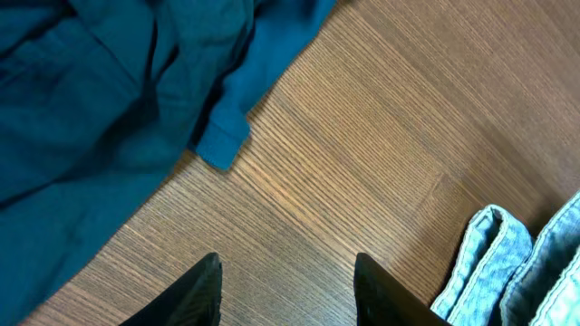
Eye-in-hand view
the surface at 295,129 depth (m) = 0.179
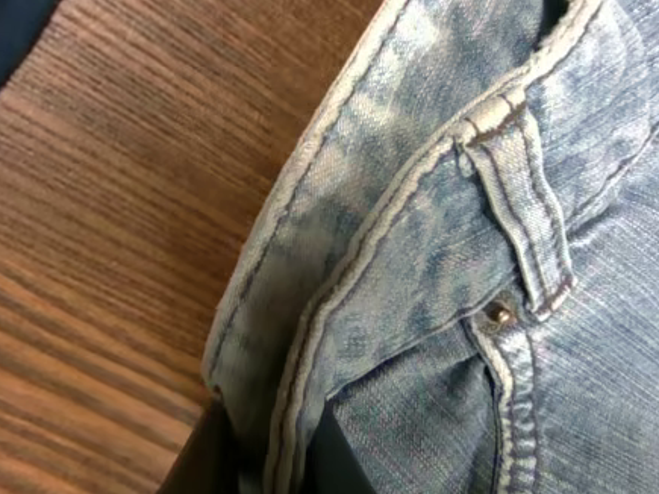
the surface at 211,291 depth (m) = 0.106
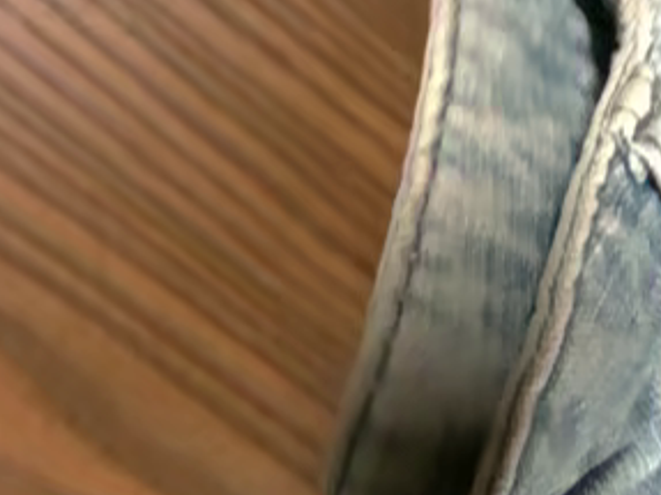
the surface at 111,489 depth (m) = 0.215
